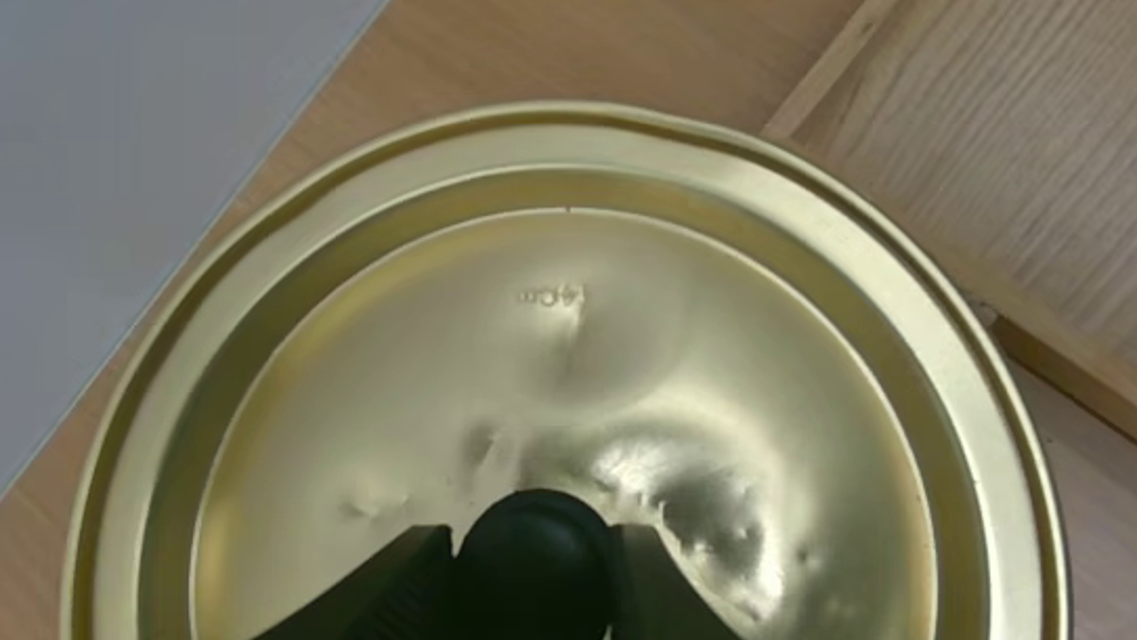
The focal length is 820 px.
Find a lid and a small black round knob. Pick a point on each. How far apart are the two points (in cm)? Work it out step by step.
Lid: pixel (626, 307), depth ≈ 15.3 cm
Small black round knob: pixel (531, 567), depth ≈ 12.2 cm
Gap across the image ≈ 4.3 cm
Depth gap = 15.3 - 12.2 = 3.1 cm
Total distance = √(gap across the image² + depth gap²) = √(4.3² + 3.1²) = 5.3 cm
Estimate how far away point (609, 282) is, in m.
0.154
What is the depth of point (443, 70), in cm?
28.4
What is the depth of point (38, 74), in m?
0.319
